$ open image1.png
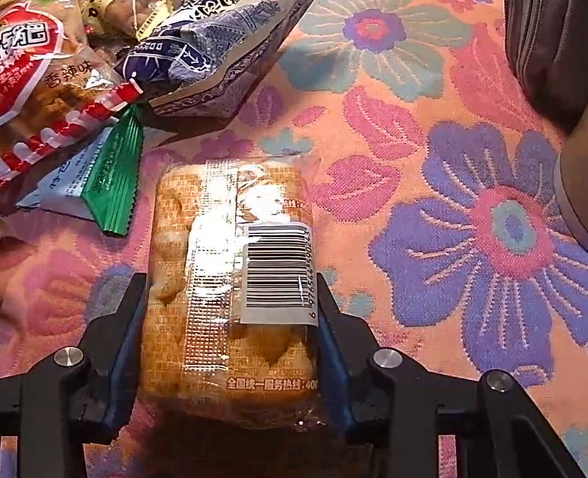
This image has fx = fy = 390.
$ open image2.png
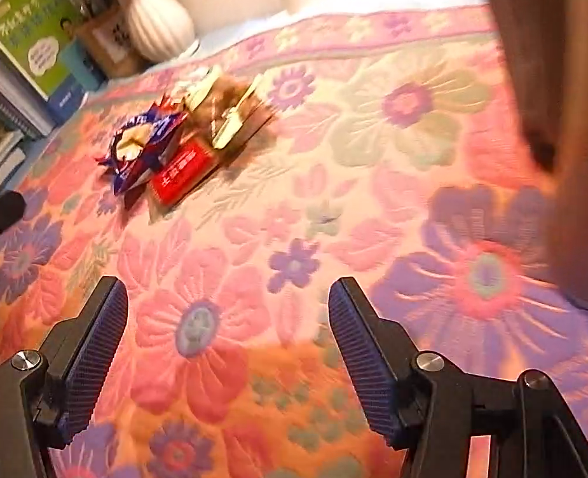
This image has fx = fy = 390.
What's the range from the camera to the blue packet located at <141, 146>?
I'd say 12.3 inches.
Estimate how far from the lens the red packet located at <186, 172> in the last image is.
Somewhere near 11.7 inches.
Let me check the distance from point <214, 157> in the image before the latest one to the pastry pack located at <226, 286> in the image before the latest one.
About 3.9 inches.
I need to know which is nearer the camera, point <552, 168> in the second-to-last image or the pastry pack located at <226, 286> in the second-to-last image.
Going with the pastry pack located at <226, 286> in the second-to-last image.
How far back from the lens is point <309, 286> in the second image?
Roughly 8.5 inches.
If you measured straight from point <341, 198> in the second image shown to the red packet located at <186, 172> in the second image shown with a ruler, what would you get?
Somewhere around 5.2 inches.
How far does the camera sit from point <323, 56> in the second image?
The depth is 13.0 inches.
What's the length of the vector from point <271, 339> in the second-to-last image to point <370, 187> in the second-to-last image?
Best guess: 3.7 inches.
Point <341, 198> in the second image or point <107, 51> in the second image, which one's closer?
Point <341, 198> in the second image sits closer.
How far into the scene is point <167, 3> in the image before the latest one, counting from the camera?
Roughly 7.4 inches from the viewpoint.
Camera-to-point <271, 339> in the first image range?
3.5 inches from the camera.
